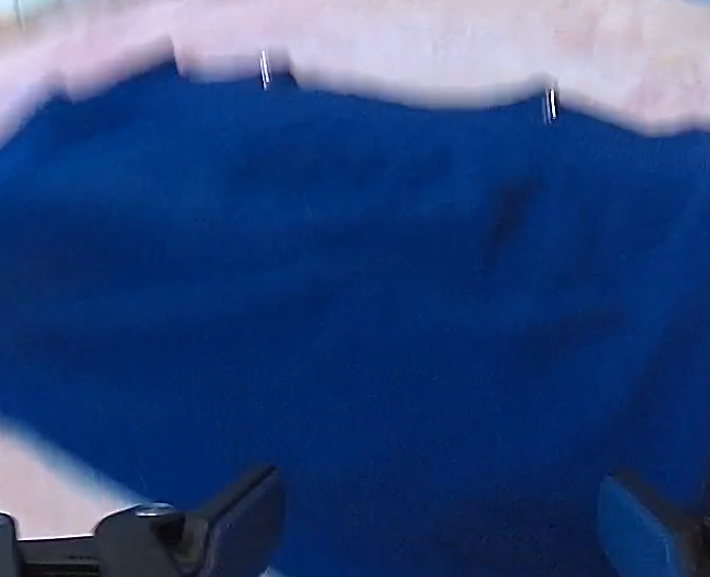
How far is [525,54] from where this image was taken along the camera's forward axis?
18.11 inches

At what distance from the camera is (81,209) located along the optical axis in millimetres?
351

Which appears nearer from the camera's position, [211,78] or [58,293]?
[58,293]

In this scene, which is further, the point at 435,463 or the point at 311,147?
the point at 311,147

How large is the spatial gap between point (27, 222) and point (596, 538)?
0.970 feet

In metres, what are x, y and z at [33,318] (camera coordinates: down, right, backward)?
(0.011, -0.128, -0.285)

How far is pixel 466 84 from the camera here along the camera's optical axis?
0.426 meters

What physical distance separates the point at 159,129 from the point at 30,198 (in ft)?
0.274

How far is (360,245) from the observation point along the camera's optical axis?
0.957 feet

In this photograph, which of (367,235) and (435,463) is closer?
(435,463)

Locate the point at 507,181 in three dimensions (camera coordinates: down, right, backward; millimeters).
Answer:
(-46, 64, -318)

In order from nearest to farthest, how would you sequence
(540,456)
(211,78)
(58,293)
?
(540,456) → (58,293) → (211,78)

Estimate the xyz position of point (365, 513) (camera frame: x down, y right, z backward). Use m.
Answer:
(0.059, 0.002, -0.194)

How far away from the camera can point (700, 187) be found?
0.973ft

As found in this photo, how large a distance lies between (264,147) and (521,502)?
24.1 centimetres

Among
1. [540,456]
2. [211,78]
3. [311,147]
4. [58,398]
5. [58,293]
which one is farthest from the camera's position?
[211,78]

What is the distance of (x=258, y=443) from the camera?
22.0cm

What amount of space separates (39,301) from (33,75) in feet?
1.192

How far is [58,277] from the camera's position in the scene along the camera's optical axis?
30.7cm

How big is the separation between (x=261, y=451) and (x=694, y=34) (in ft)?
1.433

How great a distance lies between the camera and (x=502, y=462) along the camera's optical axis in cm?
20.2

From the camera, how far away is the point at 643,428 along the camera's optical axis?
0.202 m

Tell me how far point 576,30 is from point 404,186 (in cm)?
25.3
